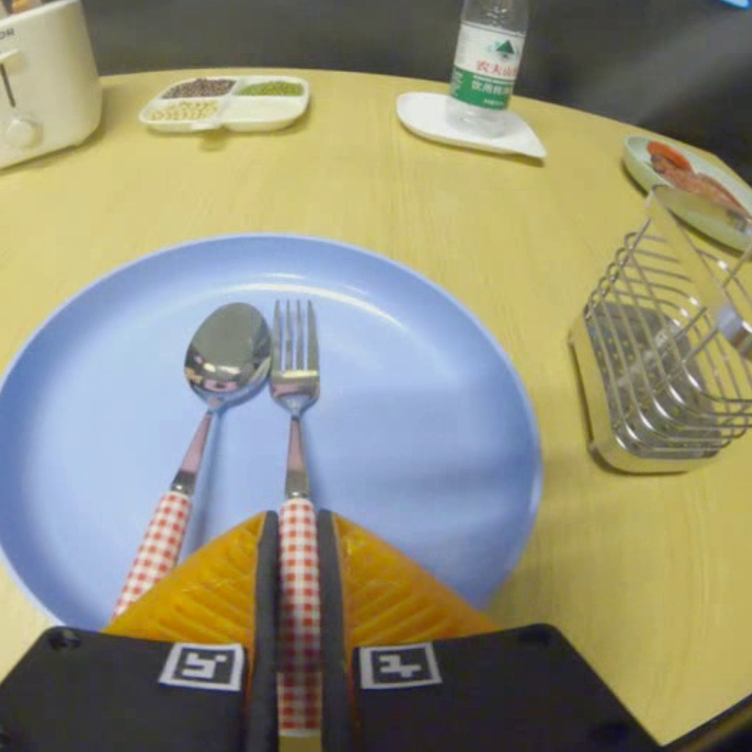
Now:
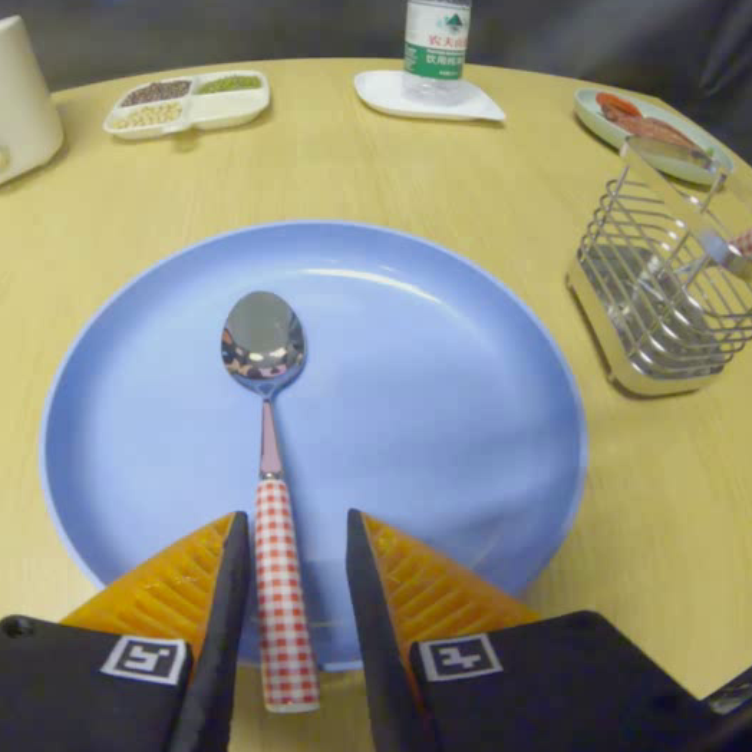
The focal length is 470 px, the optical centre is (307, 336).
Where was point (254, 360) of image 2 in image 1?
[207, 372]
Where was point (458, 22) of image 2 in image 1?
[509, 49]
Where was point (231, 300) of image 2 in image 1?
[209, 307]
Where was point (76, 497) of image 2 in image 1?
[9, 473]
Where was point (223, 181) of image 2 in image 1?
[239, 185]
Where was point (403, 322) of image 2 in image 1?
[375, 352]
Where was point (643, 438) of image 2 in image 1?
[610, 513]
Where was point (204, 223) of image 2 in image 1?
[208, 225]
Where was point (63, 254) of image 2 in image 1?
[68, 238]
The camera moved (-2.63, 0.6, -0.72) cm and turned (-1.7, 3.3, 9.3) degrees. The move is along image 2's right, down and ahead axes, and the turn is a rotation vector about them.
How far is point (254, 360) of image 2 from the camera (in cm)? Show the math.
In image 1: (207, 372)
Lens distortion: small
Corrected for the turn = (207, 372) rotated by (1.7, -3.3, -9.3) degrees = (185, 377)
Disparity in x = 185 − 254 = -69 px
Pixels from centre = 185 − 307 = -122 px
Depth = (focal length × move right − pixels from centre × move ahead) / disparity = (470 × (-2.63) − (-122) × (-0.72)) / (-69) = (-1236.1 − 87.84) / (-69) = -1323.94 / (-69) = 19.2 cm
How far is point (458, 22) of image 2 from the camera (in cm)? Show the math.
In image 1: (509, 49)
Lens distortion: too large to triangulate
Estimated depth ≈ 32.8 cm
